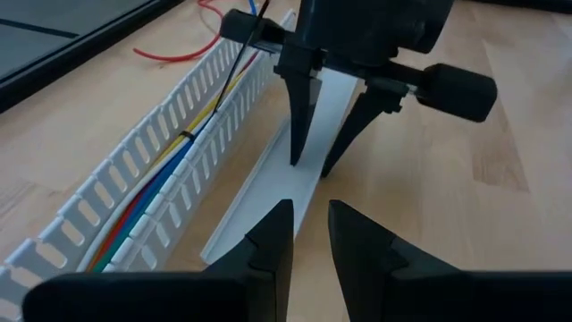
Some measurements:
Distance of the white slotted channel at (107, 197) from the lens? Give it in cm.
18.5
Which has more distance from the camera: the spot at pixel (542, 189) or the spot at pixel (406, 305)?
spot at pixel (542, 189)
